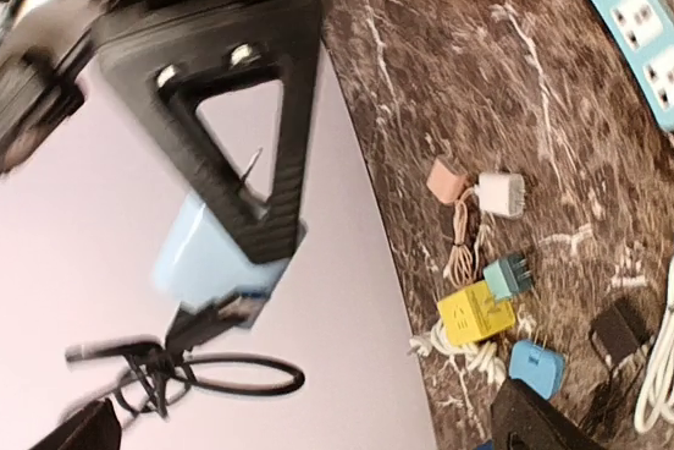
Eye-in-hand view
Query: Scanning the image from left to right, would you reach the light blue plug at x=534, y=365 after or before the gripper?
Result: after
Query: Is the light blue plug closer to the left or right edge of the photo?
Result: right
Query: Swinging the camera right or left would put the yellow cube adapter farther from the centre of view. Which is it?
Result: left
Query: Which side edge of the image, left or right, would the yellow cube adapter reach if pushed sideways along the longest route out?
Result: left
